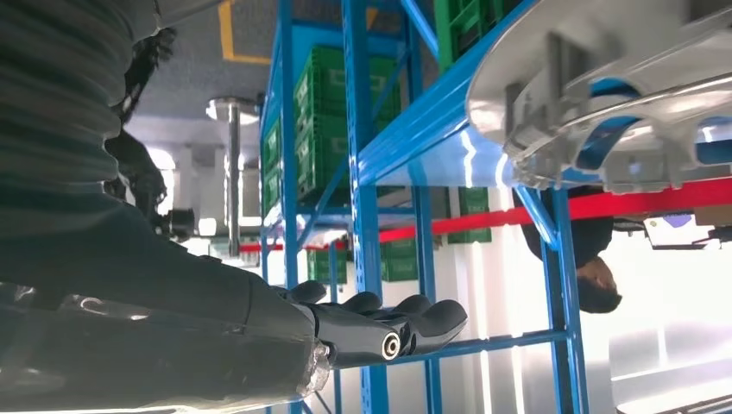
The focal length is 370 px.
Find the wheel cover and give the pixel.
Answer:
(604, 96)

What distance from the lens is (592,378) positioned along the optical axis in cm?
290.5
